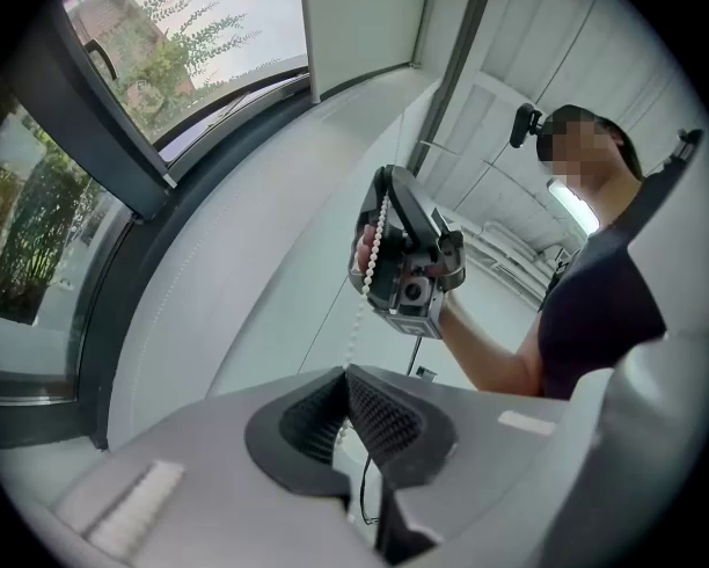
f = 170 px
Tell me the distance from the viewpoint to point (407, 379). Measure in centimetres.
Along the camera's viewing axis, point (407, 379) is 8.5 cm out.
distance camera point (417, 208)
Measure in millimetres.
In camera coordinates, point (417, 208) has a depth of 143 mm.
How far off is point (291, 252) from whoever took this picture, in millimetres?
Point (291, 252) appears at a camera distance of 240 mm.
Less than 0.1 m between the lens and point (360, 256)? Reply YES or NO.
NO
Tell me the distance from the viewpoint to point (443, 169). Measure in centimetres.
Looking through the camera, point (443, 169) is about 158.0 cm away.
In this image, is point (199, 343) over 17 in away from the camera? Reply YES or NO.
NO
